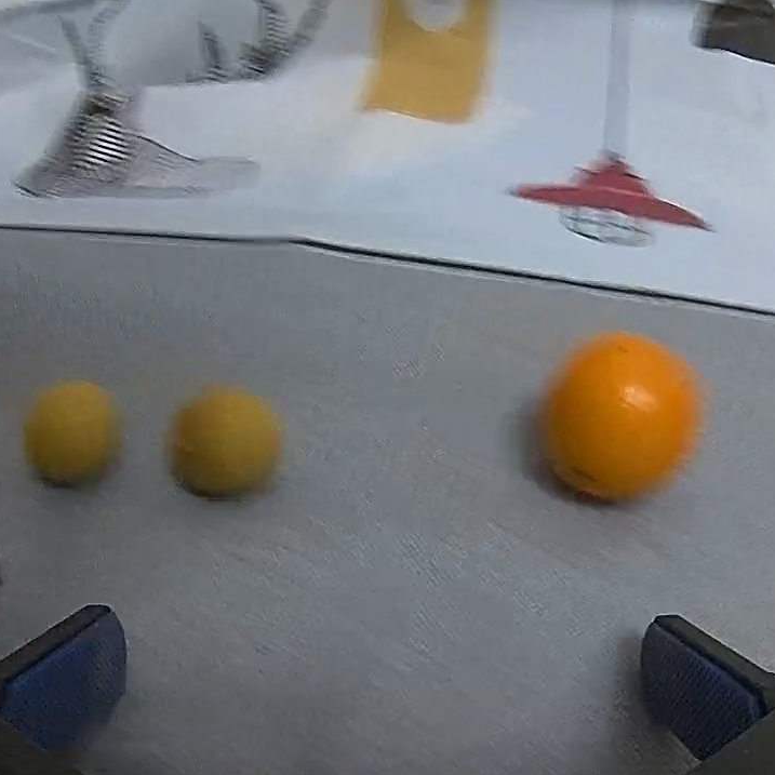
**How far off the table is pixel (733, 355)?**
0.000 meters.

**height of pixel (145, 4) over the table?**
0.064 meters.

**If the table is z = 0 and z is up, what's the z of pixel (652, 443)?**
0.017 meters.

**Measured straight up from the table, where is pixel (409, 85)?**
0.019 meters.

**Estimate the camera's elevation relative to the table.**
0.135 meters.

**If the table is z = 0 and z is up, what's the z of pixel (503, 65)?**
0.029 meters.

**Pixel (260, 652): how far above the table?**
0.000 meters.

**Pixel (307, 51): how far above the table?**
0.033 meters.

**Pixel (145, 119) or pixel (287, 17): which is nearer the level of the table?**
Pixel (145, 119).

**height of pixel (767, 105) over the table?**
0.028 meters.

